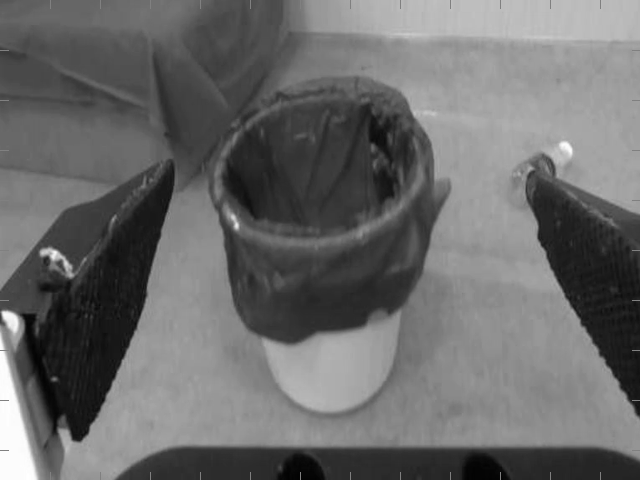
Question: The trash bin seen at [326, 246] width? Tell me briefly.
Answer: I'd estimate 22.6 centimetres.

